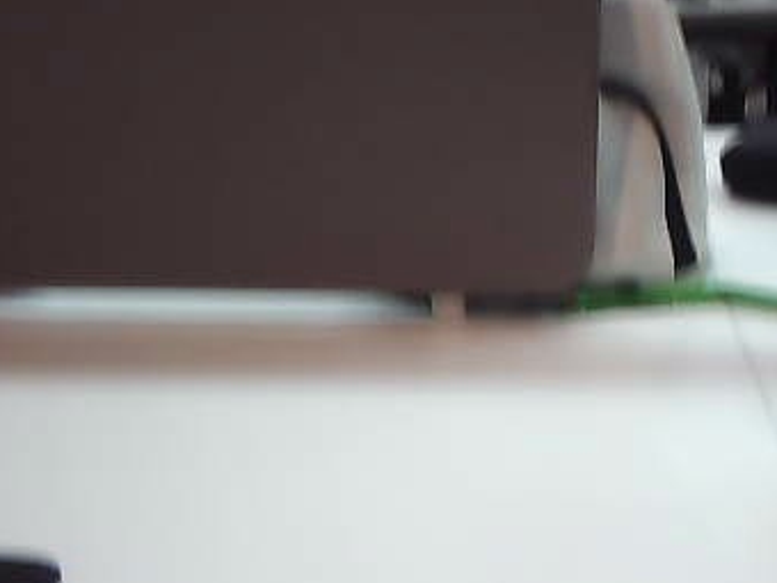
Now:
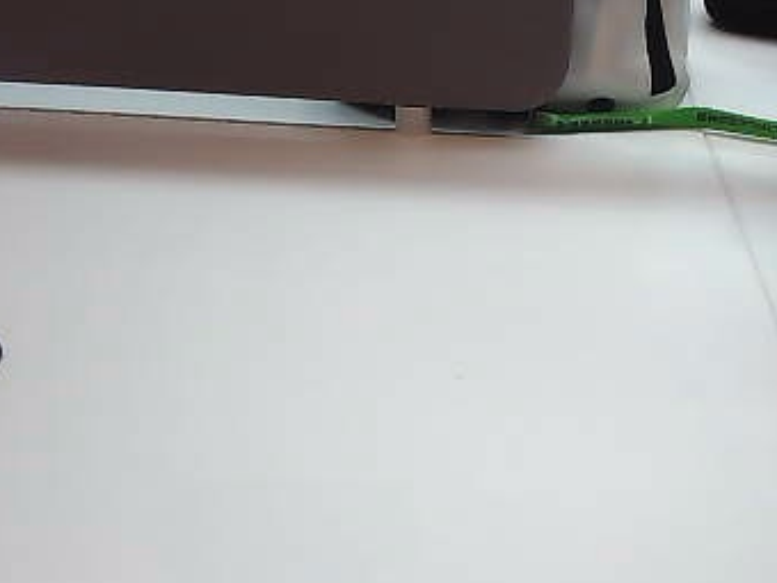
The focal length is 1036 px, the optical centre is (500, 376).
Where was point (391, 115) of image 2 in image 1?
[428, 303]
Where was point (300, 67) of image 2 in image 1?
[338, 265]
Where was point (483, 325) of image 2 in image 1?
[517, 521]
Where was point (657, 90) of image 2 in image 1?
[679, 267]
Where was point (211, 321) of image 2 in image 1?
[253, 526]
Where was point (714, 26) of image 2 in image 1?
[733, 195]
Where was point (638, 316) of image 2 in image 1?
[670, 506]
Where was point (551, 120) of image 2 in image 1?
[580, 303]
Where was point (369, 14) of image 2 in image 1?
[402, 215]
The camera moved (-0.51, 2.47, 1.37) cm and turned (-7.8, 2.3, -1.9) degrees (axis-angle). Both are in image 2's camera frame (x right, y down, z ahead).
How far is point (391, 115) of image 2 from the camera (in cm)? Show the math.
Same point in image 1: (428, 303)
Lens distortion: small
Without the rotation = (428, 303) rotated by (7.8, -2.3, 1.9) degrees = (389, 155)
Shift in y = 155 − 115 = 40 px
Pixels from centre = 155 − 376 = -221 px
Depth = (focal length × move down − pixels from centre × move ahead) / shift = (1036 × 2.47 − (-221) × 1.37) / 40 = (2558.92 − (-302.77)) / 40 = 2861.69 / 40 = 71.5 cm
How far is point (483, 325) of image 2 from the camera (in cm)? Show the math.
Same point in image 1: (517, 521)
Lens distortion: small
Without the rotation = (517, 521) rotated by (7.8, -2.3, 1.9) degrees = (473, 379)
Shift in y = 379 − 325 = 54 px
Pixels from centre = 379 − 376 = 3 px
Depth = (focal length × move down − pixels from centre × move ahead) / shift = (1036 × 2.47 − 3 × 1.37) / 54 = (2558.92 − 4.11) / 54 = 2554.81 / 54 = 47.3 cm
